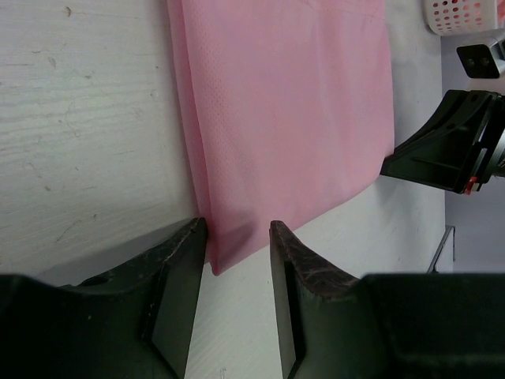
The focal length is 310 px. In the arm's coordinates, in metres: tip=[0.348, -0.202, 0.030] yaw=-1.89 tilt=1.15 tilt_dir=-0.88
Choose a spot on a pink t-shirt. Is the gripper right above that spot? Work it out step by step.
Pink t-shirt: pixel (237, 237)
Spot straight below the gripper: (229, 226)
Offset right in the picture ≈ 0.005 m
Offset up in the picture ≈ -0.006 m
Picture right, in the arm's axes = (cos(yaw), sin(yaw)) = (cos(-1.89), sin(-1.89)) = (-0.314, -0.949)
Picture up, in the arm's axes = (-sin(yaw), cos(yaw)) = (0.949, -0.314)
Move = offset right · picture right + offset up · picture up = 0.005 · (-0.314, -0.949) + (-0.006) · (0.949, -0.314) = (-0.007, -0.003) m
Target = tip + move = (0.348, -0.202) + (-0.007, -0.003) = (0.341, -0.205) m
Length of the move = √((-0.007)² + (-0.003)²) = 0.008 m
Lined up (within 0.02 m)? 0.008 < 0.02, so yes
